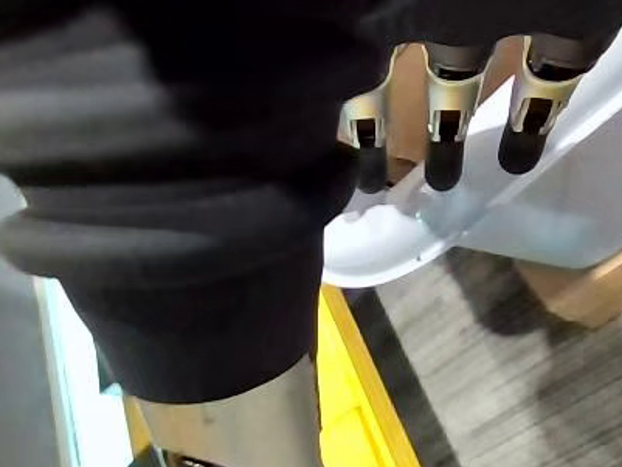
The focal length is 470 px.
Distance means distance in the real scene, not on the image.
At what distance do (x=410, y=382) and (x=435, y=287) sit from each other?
6.00 inches

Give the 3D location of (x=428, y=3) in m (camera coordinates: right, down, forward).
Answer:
(0.016, -0.031, 0.066)

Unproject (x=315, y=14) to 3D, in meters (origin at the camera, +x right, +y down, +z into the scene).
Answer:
(0.001, -0.023, 0.053)

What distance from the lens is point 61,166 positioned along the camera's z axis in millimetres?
53

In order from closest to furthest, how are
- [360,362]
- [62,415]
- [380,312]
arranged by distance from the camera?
[360,362]
[380,312]
[62,415]

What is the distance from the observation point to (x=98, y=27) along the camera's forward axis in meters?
0.046

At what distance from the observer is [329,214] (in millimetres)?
61

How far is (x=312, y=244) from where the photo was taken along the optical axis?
0.204ft

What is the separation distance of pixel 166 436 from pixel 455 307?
0.656 m

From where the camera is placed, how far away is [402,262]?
0.630 ft

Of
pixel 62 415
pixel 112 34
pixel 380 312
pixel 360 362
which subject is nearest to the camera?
pixel 112 34

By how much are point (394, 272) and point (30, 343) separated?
120.4cm

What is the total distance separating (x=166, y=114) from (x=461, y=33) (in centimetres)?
4.9

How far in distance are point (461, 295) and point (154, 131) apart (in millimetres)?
676

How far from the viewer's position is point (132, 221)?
0.053m

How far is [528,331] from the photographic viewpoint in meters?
0.594

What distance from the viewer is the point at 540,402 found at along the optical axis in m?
0.562

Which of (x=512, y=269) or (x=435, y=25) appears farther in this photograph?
(x=512, y=269)

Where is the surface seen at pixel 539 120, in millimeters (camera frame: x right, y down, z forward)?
(64, -32, 129)

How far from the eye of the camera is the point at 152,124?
0.158 ft

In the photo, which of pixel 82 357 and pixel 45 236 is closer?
pixel 45 236

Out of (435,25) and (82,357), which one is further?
(82,357)

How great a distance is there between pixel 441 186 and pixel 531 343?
513mm
